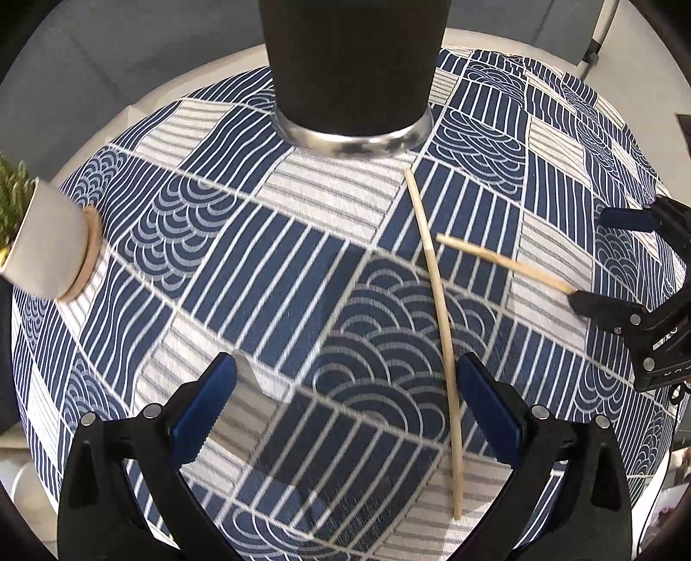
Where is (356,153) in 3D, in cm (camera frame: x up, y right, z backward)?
(7.7, 0.7, -14.7)

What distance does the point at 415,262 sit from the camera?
128 millimetres

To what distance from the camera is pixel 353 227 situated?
0.439ft

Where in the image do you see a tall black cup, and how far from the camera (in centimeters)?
[350, 69], 9.8 centimeters

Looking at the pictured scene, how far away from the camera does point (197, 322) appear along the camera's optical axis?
0.12 meters

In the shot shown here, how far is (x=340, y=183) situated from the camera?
0.14 m

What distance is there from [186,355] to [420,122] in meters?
0.20

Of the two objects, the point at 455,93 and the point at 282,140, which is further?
the point at 455,93

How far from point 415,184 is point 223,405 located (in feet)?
0.48

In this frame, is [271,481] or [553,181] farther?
[553,181]

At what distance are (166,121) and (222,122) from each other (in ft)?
0.23

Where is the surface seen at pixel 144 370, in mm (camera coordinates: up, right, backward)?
(-48, -109, -109)

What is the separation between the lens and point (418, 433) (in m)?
0.10

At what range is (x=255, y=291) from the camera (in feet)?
0.41

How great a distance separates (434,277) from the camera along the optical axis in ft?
0.41

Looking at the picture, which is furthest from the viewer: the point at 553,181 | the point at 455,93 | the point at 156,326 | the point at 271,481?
the point at 455,93

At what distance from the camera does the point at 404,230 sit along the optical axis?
133 mm

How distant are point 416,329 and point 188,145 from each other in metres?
0.20
